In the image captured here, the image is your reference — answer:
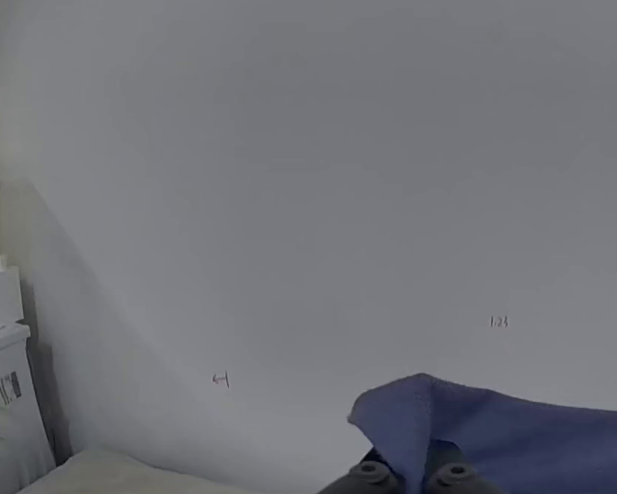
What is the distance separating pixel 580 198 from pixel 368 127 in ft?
1.532

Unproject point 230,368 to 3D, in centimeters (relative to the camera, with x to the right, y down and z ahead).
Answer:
(-19.4, 28.5, 99.2)

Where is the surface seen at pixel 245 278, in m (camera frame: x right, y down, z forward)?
(-0.145, 0.070, 0.958)

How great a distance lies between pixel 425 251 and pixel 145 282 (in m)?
0.692

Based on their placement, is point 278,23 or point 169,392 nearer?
point 278,23

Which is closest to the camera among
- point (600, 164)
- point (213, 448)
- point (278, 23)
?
point (600, 164)

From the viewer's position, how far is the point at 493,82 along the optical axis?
0.768 metres

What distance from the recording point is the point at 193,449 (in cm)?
105.6

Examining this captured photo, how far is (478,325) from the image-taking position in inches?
32.26

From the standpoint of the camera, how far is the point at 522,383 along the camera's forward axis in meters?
0.802

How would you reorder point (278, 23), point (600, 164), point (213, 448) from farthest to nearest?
point (213, 448), point (278, 23), point (600, 164)

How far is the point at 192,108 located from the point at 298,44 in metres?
0.286

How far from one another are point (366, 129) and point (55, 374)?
1185 millimetres

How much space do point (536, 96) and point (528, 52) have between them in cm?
10.0

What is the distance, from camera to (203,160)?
965 mm

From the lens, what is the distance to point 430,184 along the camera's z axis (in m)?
0.824

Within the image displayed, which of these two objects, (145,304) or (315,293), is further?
(145,304)

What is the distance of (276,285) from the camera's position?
3.075 feet

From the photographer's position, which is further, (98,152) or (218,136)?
(98,152)

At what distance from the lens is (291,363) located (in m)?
0.944

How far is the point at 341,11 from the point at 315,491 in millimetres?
1137

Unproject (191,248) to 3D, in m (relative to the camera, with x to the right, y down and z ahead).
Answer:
(-0.279, 0.003, 0.992)

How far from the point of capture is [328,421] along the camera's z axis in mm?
932
